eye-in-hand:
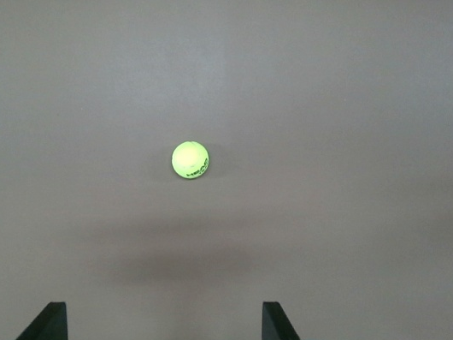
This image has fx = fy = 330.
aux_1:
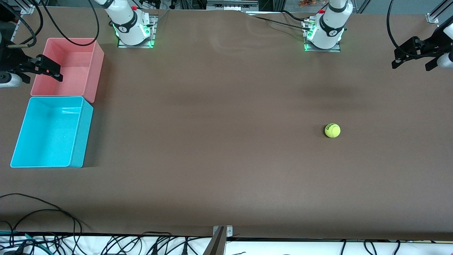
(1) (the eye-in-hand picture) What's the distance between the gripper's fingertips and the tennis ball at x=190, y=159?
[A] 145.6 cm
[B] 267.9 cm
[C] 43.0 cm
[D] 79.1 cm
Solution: [C]
